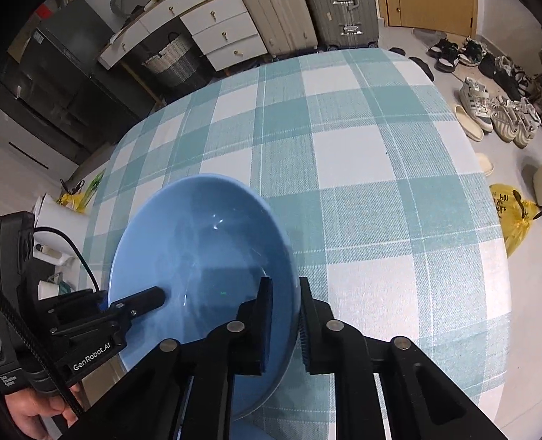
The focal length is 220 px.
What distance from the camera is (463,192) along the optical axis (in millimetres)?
153

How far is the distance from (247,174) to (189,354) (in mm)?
209

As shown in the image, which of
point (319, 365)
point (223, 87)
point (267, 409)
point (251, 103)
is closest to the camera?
point (319, 365)

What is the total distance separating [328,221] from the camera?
19.5 cm

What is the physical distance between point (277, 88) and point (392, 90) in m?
0.168

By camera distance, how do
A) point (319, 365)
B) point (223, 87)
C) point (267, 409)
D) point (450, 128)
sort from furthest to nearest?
1. point (223, 87)
2. point (450, 128)
3. point (267, 409)
4. point (319, 365)

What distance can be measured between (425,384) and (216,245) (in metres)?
0.176

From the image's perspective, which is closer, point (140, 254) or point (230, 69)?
point (140, 254)

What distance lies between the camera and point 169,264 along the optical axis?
184mm

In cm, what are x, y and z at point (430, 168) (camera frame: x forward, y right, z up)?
(17.4, 15.9, 5.4)

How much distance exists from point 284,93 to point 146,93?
1715 mm

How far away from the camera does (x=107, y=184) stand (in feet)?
1.311

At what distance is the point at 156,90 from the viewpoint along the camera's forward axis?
1.329 meters

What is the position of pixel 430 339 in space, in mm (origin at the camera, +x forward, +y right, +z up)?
(125, 130, -97)

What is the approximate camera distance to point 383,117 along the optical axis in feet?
0.700

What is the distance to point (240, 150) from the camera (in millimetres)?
267

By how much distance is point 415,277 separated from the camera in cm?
15.0

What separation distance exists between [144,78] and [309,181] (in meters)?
1.723

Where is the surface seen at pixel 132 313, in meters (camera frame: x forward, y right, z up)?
(0.132, -0.106, -0.069)

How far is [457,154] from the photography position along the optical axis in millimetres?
166

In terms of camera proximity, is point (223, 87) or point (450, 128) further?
point (223, 87)

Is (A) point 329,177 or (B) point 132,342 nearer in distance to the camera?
(B) point 132,342

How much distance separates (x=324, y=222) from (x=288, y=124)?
138mm
